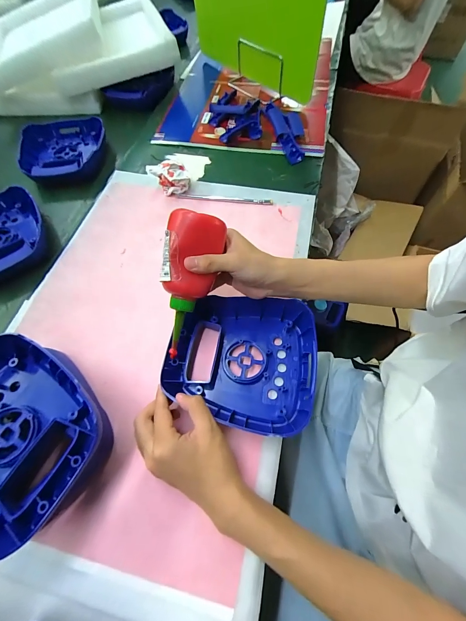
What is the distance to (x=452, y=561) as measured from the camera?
25.6cm

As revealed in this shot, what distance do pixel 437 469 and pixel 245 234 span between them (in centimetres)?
41.4

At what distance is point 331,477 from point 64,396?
0.37 metres

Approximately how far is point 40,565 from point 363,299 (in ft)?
1.53

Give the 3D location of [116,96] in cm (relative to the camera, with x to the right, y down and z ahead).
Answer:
(-27.0, -49.6, 65.0)

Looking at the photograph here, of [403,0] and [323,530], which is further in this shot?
[403,0]

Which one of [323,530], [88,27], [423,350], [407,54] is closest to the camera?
[323,530]

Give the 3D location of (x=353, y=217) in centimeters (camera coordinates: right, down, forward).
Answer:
(45.0, -34.8, 105.0)

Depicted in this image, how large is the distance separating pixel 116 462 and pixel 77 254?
32.2cm

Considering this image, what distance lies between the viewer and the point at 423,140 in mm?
1076

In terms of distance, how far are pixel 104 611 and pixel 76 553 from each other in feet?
0.18

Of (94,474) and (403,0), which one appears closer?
(94,474)

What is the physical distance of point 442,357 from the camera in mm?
387

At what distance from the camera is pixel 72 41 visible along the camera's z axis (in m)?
0.56

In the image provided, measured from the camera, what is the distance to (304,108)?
0.66 metres

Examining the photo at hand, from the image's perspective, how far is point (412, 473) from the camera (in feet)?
1.07

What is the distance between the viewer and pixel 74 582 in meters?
0.27

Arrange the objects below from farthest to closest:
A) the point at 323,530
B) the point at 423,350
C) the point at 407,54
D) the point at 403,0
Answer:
1. the point at 407,54
2. the point at 403,0
3. the point at 423,350
4. the point at 323,530

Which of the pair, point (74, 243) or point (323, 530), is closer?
point (323, 530)

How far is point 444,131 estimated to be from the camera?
1.06m

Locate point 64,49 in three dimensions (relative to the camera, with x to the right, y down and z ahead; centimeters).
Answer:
(-33.6, -52.0, 55.8)

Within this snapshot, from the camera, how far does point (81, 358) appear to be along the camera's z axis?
38.1 centimetres

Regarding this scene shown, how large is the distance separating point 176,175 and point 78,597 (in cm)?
56.3
